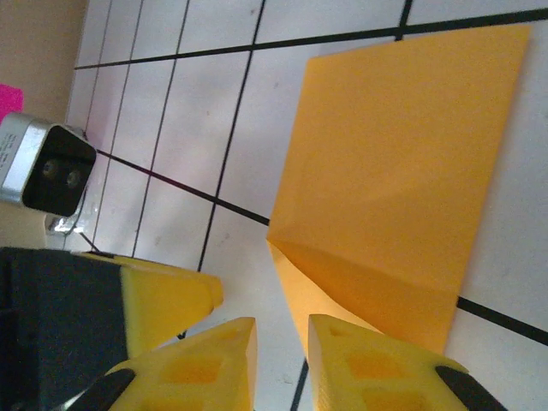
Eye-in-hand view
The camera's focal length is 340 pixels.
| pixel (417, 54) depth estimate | 0.138 meters. |
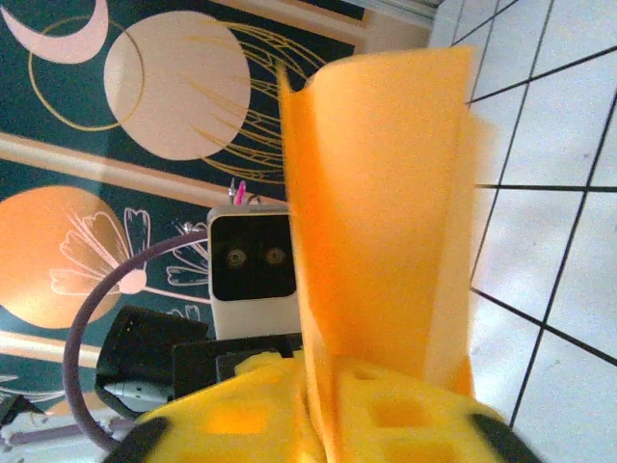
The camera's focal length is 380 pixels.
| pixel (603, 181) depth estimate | 0.250 meters. |
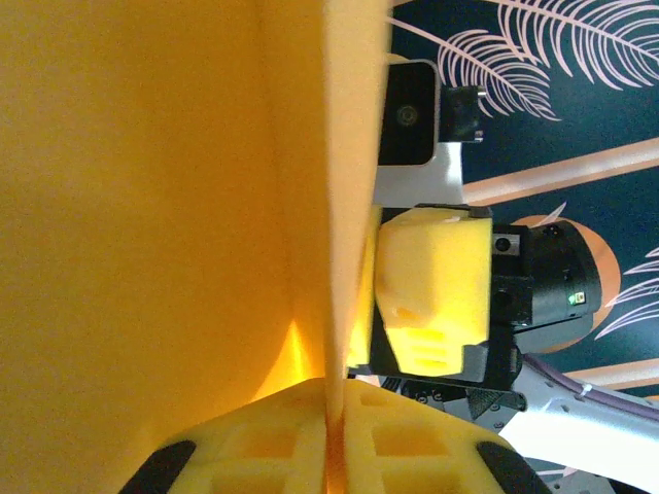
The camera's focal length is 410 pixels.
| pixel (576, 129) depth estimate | 0.634 meters. |
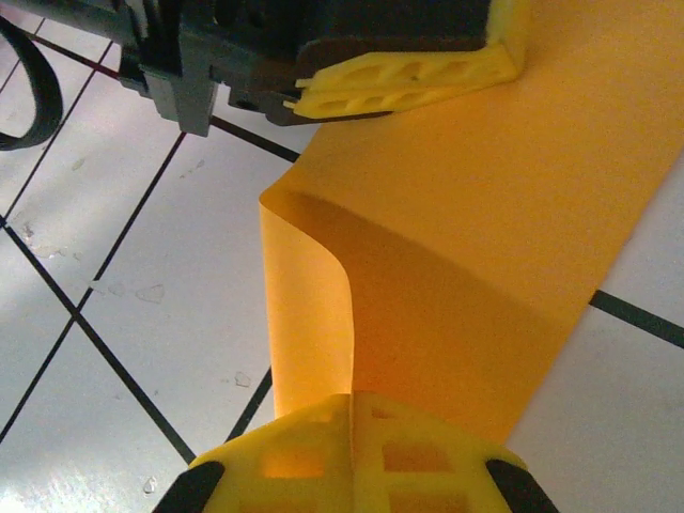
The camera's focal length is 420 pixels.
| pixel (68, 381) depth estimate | 0.169 meters. |
